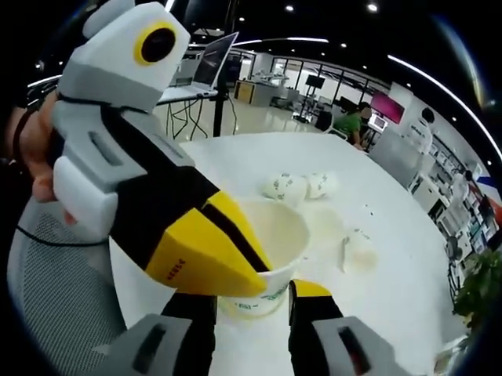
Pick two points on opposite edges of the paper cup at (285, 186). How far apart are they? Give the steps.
True size ≈ 8.5 cm
Edge pixels: (267, 180), (306, 194)
Size in pixels = sqrt((306 - 267)^2 + (194 - 180)^2) = 41 px
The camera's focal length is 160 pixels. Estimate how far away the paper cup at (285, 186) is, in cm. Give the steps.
Depth = focal length * true size / size in pixels = 160 * 8.5 / 41 = 33.2 cm
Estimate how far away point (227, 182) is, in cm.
36.9
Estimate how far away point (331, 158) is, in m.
0.616
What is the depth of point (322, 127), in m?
3.102
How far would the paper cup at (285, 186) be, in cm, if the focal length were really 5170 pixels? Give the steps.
Depth = focal length * true size / size in pixels = 5170 * 8.5 / 41 = 1071.8 cm
